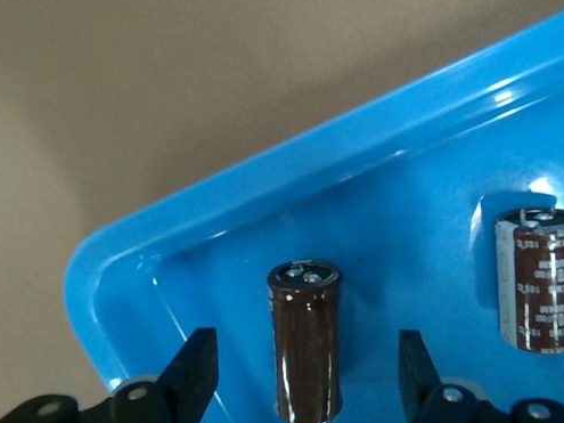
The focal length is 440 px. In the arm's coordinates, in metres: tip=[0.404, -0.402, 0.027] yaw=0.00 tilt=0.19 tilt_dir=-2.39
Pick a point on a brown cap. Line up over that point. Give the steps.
Brown cap: at (307, 339)
Where the gripper would land: (309, 357)
Offset right in the image ≈ -0.001 m
Offset up in the image ≈ 0.008 m
Image right, in the arm's axes = (cos(yaw), sin(yaw)) = (cos(0.00), sin(0.00)) = (1.000, 0.000)
Image up, in the arm's axes = (-sin(yaw), cos(yaw)) = (0.000, 1.000)
Move = offset right * image right + offset up * image up = -0.001 * (1.000, 0.000) + 0.008 * (0.000, 1.000) = (-0.001, 0.008) m
New position = tip + move = (0.404, -0.402) + (-0.001, 0.008) = (0.403, -0.394) m
Length of the move = sqrt((-0.001)^2 + 0.008^2) = 0.008 m
Lined up to begin with (within 0.02 m)? 0.008 < 0.02, so yes
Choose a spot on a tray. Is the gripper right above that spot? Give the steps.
Tray: at (342, 148)
Where the gripper would land: (309, 357)
Offset right in the image ≈ 0.014 m
Offset up in the image ≈ 0.080 m
Image right, in the arm's axes = (cos(yaw), sin(yaw)) = (cos(0.00), sin(0.00)) = (1.000, 0.000)
Image up, in the arm's axes = (-sin(yaw), cos(yaw)) = (0.000, 1.000)
Move = offset right * image right + offset up * image up = 0.014 * (1.000, 0.000) + 0.080 * (0.000, 1.000) = (0.014, 0.080) m
New position = tip + move = (0.404, -0.402) + (0.014, 0.080) = (0.418, -0.322) m
Length of the move = sqrt(0.014^2 + 0.080^2) = 0.081 m
Lined up (within 0.02 m)? 0.081 >= 0.02, so no
